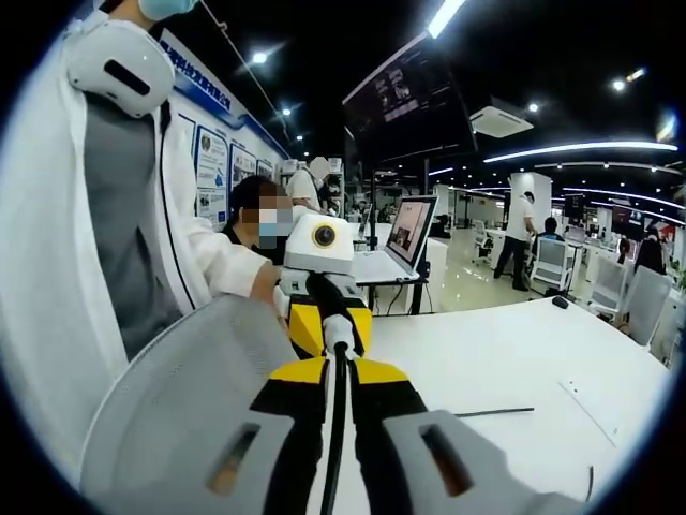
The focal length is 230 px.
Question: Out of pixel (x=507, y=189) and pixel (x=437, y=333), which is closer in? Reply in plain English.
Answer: The closer one is pixel (x=437, y=333).

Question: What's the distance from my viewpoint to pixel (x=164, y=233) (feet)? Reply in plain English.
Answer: 0.8 ft from the camera.

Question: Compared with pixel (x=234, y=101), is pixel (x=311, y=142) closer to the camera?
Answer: Nope.

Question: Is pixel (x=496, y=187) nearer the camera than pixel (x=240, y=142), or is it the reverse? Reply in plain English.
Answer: I'd say pixel (x=240, y=142).

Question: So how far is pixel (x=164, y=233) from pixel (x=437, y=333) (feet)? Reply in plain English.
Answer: 2.2 ft or so.

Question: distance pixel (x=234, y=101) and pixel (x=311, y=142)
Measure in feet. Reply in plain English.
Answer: Around 8.6 ft, point to point.

